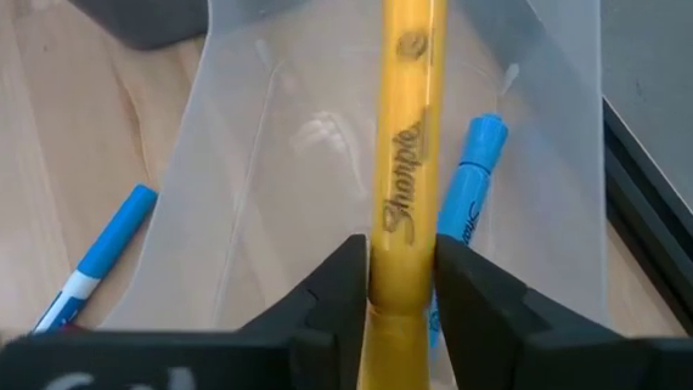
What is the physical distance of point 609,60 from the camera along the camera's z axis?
3.690 ft

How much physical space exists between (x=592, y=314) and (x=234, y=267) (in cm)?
16.3

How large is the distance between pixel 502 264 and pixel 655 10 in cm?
145.6

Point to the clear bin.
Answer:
(545,123)

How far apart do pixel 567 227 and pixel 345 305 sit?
15.2 centimetres

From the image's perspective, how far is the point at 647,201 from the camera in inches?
6.48

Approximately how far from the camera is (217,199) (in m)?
0.20

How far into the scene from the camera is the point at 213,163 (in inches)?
8.13

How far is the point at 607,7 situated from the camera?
118.1 cm

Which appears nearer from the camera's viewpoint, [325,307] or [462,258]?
[325,307]

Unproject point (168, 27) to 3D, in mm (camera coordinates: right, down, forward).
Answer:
(-96, -91, 217)

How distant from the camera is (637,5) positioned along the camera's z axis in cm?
117.6

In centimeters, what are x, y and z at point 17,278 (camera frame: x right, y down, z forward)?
(-15.9, 4.1, 19.6)

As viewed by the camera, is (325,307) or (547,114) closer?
(325,307)

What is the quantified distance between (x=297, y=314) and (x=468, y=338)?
0.121 ft

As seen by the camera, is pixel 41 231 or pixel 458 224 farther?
pixel 41 231

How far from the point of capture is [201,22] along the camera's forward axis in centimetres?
22.0

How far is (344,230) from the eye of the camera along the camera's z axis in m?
0.19
